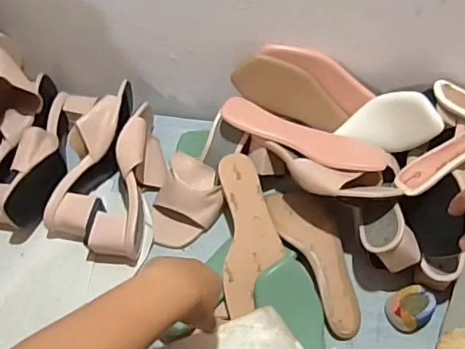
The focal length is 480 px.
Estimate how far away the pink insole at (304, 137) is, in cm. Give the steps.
Edge pixels: (221, 109), (386, 169)
Physical size ≈ 25.2 cm
Size in the image = √((386 − 221)² + (169 − 109)²) = 176 px
Depth = focal length × physical size ÷ size in the image = 480 × 25.2 ÷ 176 = 68.7 cm
